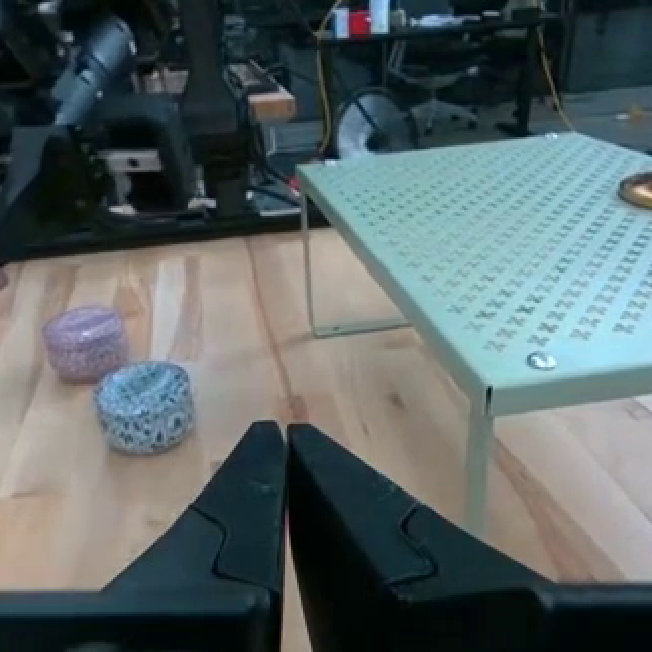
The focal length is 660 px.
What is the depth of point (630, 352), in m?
0.213
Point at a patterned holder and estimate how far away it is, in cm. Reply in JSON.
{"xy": [144, 392], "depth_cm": 40.0}
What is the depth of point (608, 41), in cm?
451.5
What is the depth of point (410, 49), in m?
4.283
